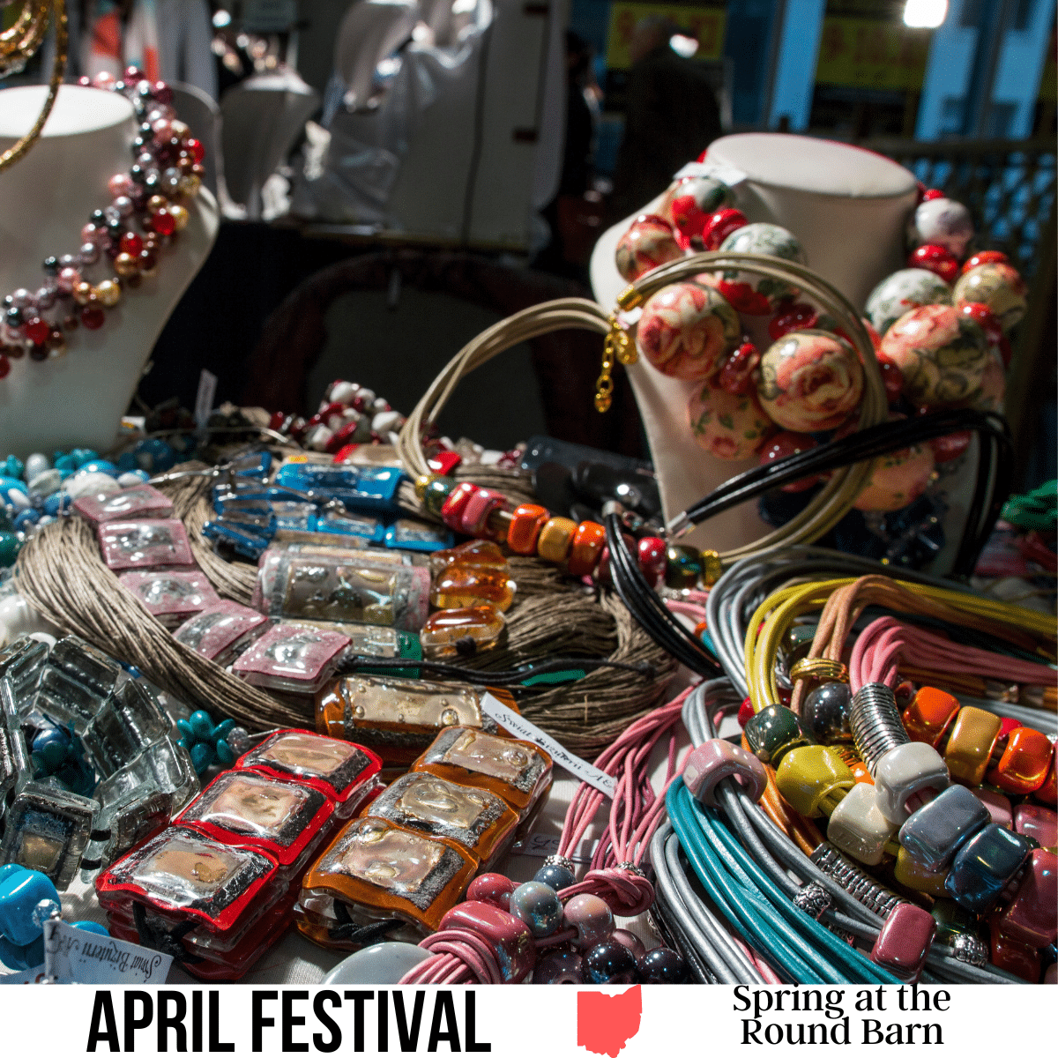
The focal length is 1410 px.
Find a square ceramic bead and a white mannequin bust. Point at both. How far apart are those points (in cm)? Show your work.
Square ceramic bead: at (942, 827), depth ≈ 44.3 cm
White mannequin bust: at (836, 247), depth ≈ 67.1 cm
Difference in the image plane ≈ 22.9 cm
Depth difference = 67.1 - 44.3 = 22.8 cm
Straight-line distance = sqrt(difference in the image plane^2 + depth difference^2) = sqrt(22.9^2 + 22.8^2) = 32.3 cm
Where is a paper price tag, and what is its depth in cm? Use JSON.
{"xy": [548, 746], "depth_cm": 52.9}
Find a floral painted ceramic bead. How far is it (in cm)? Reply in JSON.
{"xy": [937, 354], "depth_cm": 61.6}
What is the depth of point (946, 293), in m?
0.641
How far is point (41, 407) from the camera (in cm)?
71.1
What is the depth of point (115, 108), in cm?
71.5
